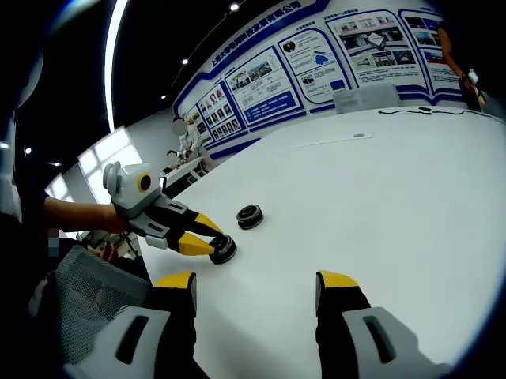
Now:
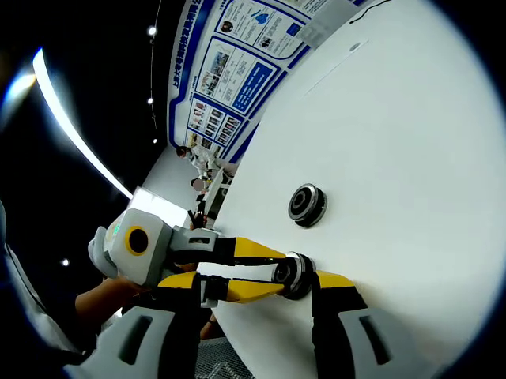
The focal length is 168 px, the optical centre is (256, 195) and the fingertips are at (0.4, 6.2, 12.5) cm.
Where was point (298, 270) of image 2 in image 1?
[227, 244]
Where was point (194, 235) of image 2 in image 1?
[172, 202]
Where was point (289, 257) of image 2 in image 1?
[225, 236]
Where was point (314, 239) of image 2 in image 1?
[243, 236]
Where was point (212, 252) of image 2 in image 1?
[181, 214]
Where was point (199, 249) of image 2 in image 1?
[173, 210]
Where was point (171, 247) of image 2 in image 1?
[154, 202]
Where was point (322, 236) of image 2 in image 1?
[248, 236]
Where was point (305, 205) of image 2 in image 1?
[248, 215]
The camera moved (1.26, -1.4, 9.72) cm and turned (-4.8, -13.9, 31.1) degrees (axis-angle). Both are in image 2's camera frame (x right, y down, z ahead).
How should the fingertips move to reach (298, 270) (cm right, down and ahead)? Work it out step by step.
In image 1: (227, 244)
Lens distortion: too large to triangulate
Estimated depth ≈ 12.2 cm
Right of the camera ≈ 3.4 cm
Down from the camera ≈ 6.0 cm
From the fingertips = (right, down, depth) - fingertips = (3.4, 6.0, 12.2) - (0.4, 6.2, 12.5) = (3.0, -0.2, -0.3) cm
Would closing now pinch that exact spot? maybe
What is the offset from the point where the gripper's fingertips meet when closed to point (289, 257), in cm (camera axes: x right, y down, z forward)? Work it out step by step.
In image 1: (225, 236)
Lens distortion: small
With the camera's turn undone = (225, 236) rotated by (4.8, 13.9, -31.1) degrees = (286, 221)
Parallax in y = 221 - 257 = -36 px
Pixels from centre = 221 - 195 = 26 px
Depth = (focal length · move down - pixels from centre · move ahead) / parallax = (168 · (-1.4) - 26 · 9.72) / (-36) = (-235.2 - 252.72) / (-36) = -487.92 / (-36) = 13.6 cm
Right of the camera ≈ 2.9 cm
Down from the camera ≈ 5.3 cm
From the fingertips = (right, down, depth) - fingertips = (2.9, 5.3, 13.6) - (0.4, 6.2, 12.5) = (2.5, -0.9, 1.1) cm
Would closing now pinch that exact spot? maybe
